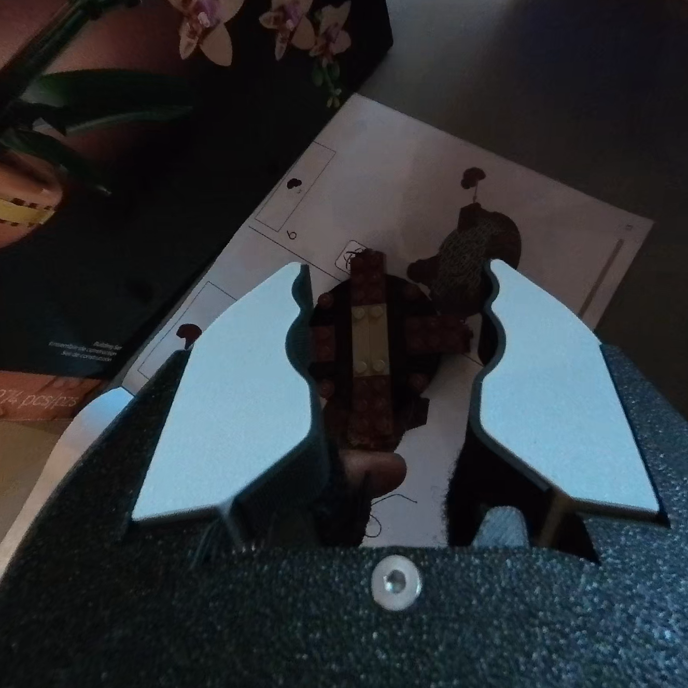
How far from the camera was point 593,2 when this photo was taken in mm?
190

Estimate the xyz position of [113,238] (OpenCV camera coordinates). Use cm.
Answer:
(-9.0, -4.4, 17.5)

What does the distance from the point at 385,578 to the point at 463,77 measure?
9.36 inches

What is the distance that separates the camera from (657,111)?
173mm

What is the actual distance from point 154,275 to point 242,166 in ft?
0.215

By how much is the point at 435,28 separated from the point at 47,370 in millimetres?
260

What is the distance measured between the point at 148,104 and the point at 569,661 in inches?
7.15

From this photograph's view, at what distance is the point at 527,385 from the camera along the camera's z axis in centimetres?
7.8

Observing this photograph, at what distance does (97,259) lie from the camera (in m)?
0.177

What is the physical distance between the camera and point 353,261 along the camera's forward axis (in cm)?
19.3

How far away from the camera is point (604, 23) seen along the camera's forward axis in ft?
0.612

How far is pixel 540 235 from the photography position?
0.181 metres

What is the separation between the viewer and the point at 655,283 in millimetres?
163

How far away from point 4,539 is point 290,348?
0.700ft

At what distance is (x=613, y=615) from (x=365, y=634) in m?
0.028

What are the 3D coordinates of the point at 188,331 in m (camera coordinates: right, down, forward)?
(-0.075, -0.010, 0.222)

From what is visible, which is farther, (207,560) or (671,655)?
(207,560)

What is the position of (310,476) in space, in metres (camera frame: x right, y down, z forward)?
(-0.005, 0.022, 0.078)

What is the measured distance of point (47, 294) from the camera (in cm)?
17.2
